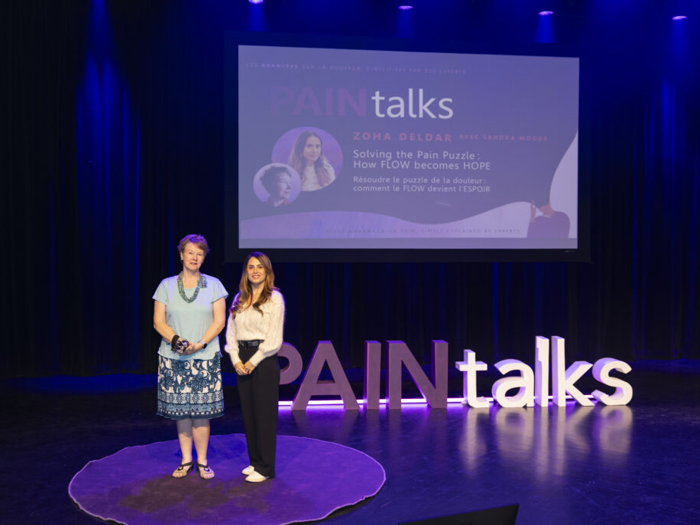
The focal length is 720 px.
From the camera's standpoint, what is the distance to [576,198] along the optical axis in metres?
6.55

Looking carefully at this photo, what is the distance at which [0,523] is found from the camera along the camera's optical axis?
3124 millimetres

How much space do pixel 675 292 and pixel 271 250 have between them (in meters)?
4.34

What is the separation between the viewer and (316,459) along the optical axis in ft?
13.4

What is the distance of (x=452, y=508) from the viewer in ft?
11.1

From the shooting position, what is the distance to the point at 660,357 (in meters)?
7.55

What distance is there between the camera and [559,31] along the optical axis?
7138mm

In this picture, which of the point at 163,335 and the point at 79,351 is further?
the point at 79,351

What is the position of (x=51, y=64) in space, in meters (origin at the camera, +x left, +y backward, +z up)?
(2.67, -6.36, 1.78)

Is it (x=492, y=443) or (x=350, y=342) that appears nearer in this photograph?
(x=492, y=443)

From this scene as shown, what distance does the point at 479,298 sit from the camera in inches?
285

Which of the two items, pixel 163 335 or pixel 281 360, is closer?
pixel 163 335

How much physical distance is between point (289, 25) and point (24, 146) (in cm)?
264

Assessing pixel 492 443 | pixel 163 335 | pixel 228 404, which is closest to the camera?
pixel 163 335

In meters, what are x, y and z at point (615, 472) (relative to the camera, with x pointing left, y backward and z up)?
(-1.45, -3.93, -1.14)

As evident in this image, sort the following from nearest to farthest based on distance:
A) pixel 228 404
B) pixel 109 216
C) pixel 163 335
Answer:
pixel 163 335, pixel 228 404, pixel 109 216

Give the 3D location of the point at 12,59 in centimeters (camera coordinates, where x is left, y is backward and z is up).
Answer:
(301, -633, 181)

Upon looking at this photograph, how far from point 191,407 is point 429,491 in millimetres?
1267

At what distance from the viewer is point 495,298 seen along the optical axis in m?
7.21

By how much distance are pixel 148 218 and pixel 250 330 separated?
3289 millimetres

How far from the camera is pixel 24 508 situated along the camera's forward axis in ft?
10.8

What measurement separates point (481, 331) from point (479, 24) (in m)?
3.02

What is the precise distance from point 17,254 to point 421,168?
370cm
